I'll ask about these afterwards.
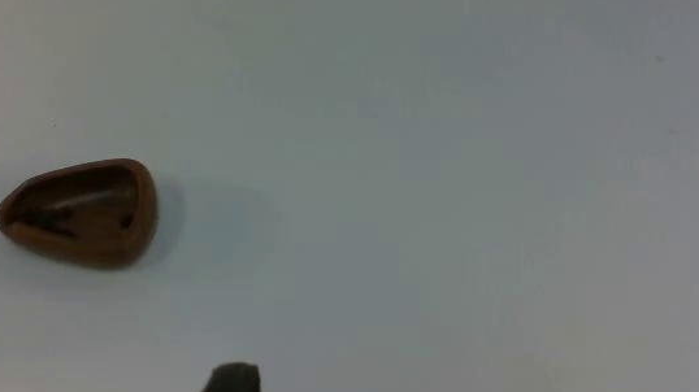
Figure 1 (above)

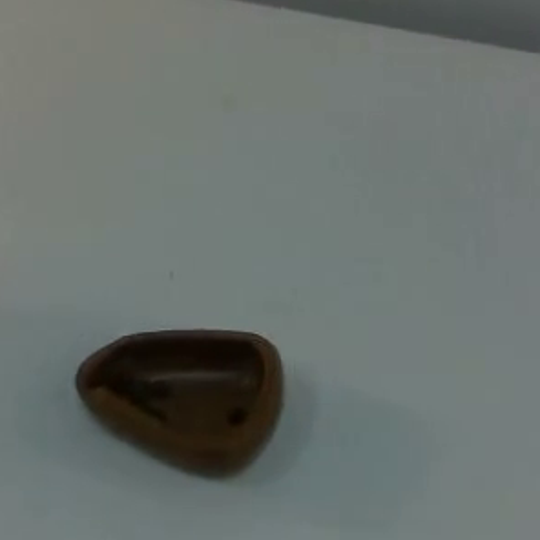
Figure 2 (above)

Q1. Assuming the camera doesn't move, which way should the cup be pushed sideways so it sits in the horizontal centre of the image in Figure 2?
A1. right

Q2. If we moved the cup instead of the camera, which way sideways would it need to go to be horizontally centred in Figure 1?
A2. right

